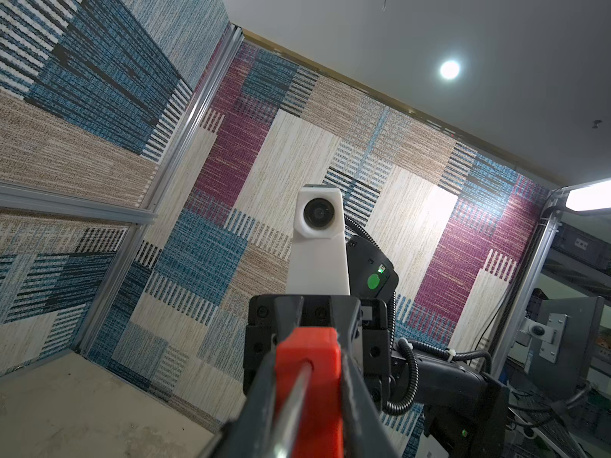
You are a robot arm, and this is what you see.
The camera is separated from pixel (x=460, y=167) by 71.5 centimeters.
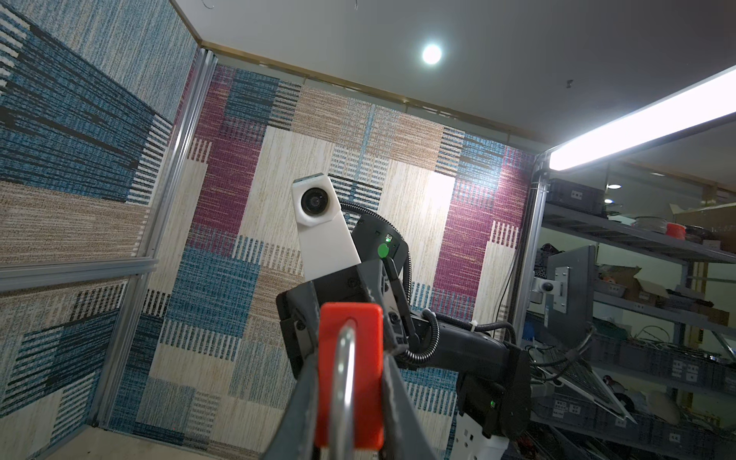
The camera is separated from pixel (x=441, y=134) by 76.3 centimeters.
